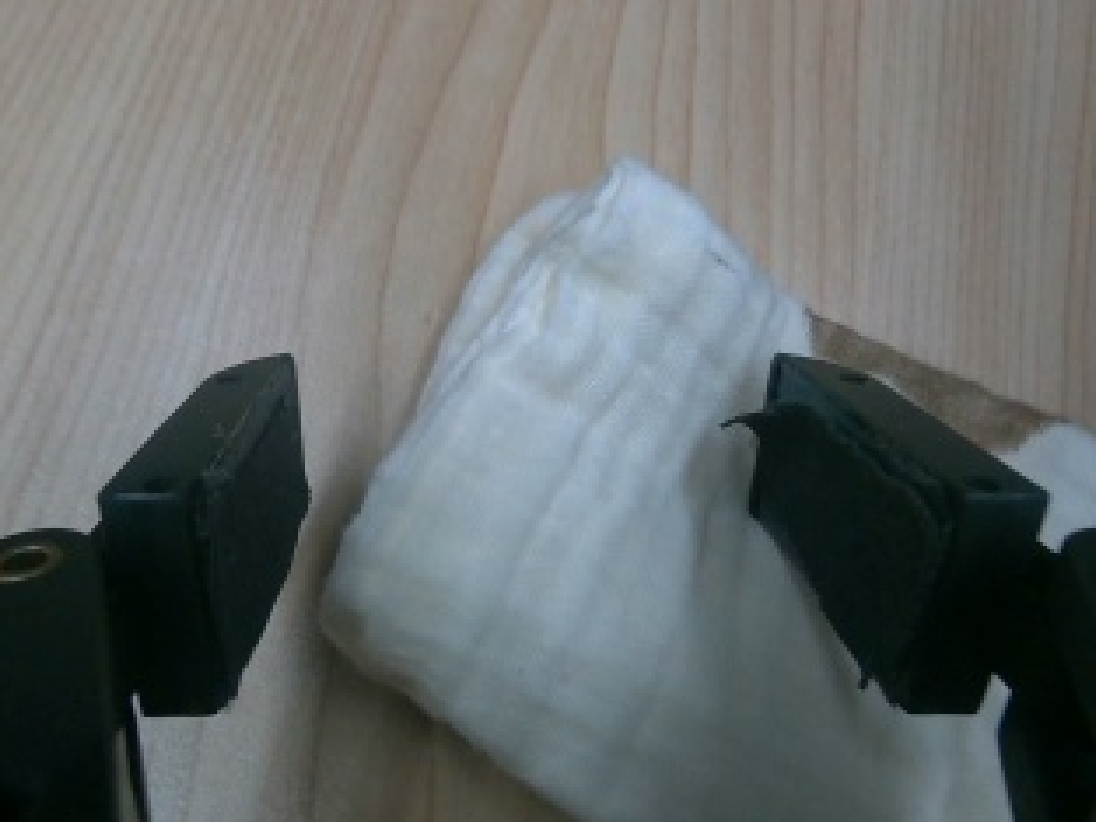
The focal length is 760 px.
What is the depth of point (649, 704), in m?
0.092
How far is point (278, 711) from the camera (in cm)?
10.2
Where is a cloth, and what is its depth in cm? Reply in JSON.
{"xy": [565, 592], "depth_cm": 10.5}
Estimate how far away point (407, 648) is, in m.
0.104
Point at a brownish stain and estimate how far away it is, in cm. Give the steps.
Pixel: (985, 414)
Edges: (814, 343), (1029, 436)
Size in the image = √((1029 − 814)² + (436 − 343)²) = 234 px
Actual size ≈ 3.3 cm
Distance from the camera = focal length × actual size ÷ size in the image = 760 × 3.3 ÷ 234 = 10.7 cm
